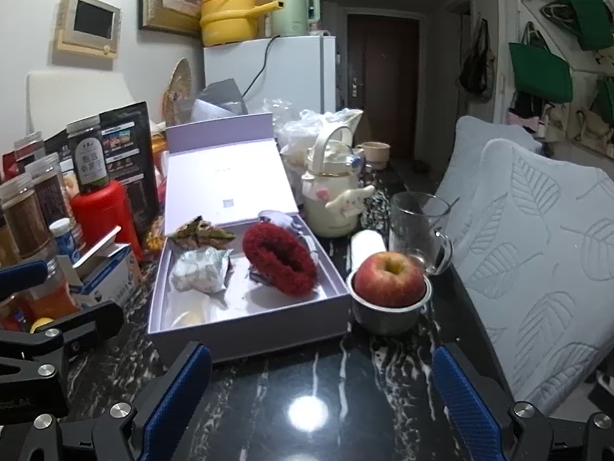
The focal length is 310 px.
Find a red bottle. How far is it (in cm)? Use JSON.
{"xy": [98, 210], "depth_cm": 37.7}
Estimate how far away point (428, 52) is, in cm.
299.6
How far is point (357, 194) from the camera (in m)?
0.494
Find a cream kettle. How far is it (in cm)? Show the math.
Position in the image: (330, 183)
Edges: (330, 122), (344, 235)
Apparent size = √((344 - 330)² + (235 - 122)²) = 114 px
True size ≈ 19.2 cm
Depth = focal length · true size / apparent size = 310 · 19.2 / 114 = 52.2 cm
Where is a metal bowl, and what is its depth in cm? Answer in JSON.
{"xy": [388, 321], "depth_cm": 32.1}
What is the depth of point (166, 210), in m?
0.471
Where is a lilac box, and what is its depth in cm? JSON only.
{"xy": [227, 174], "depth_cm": 53.3}
